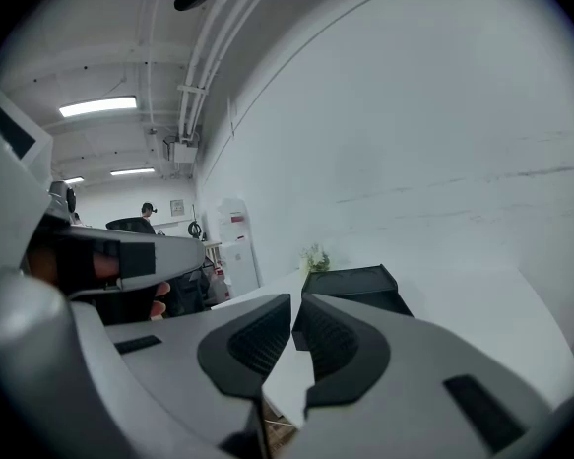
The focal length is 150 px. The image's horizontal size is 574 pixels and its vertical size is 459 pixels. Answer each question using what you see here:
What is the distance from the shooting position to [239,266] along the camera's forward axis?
4.654 feet

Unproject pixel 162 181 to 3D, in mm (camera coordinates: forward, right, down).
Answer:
(3789, -3929, -1446)

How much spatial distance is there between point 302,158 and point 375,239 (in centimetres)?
56.3

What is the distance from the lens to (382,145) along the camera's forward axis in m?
0.441

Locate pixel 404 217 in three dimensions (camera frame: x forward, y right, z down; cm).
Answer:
(44.2, 41.9, -4.0)

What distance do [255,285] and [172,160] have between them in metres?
3.390

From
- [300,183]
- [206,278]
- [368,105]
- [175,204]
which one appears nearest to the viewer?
[368,105]

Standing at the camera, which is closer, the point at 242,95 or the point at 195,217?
the point at 242,95

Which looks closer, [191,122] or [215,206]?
[191,122]

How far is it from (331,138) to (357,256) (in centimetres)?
56.1

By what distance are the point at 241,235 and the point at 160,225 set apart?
165.87 inches

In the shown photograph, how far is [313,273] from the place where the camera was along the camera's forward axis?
463 millimetres

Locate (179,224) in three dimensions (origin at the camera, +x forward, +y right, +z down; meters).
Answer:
(4.196, -3.434, -0.140)

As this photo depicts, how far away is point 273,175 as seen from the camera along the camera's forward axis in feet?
3.290

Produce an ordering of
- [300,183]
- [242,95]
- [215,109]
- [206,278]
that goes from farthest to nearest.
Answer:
[215,109] > [206,278] > [242,95] > [300,183]

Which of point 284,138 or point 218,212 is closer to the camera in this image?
point 284,138

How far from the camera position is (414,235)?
421 millimetres

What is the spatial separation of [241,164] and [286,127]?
2.352 feet

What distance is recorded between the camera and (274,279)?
1265 millimetres

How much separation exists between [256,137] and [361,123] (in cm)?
89.3

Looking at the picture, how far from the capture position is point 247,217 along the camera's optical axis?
145.1cm

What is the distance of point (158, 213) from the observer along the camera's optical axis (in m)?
3.793

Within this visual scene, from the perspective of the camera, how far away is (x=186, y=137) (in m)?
2.048
